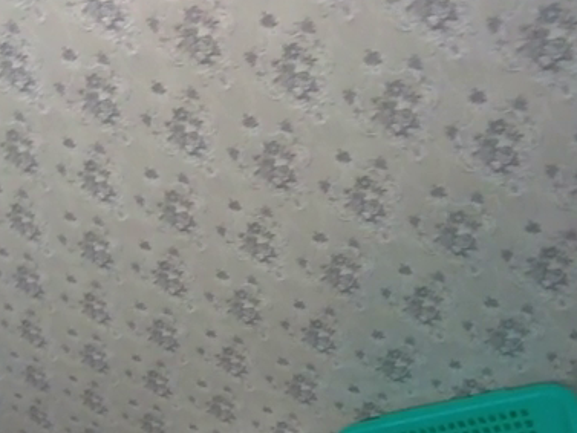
(1) Find the depth of pixel (6,367).
Solution: Roughly 776 millimeters.
(2) From where this photo was taken, how far away is pixel (345,262)?
Solution: Roughly 590 millimeters.
(3) Taking depth into account, what's the distance between pixel (371,240) and pixel (103,352)?
Solution: Roughly 373 millimeters.
(4) Relative to the camera, is pixel (493,315) nearer than pixel (103,352)?
Solution: Yes.
(5) Which object has the greater depth, pixel (371,240) or pixel (291,409)?
Solution: Pixel (291,409).
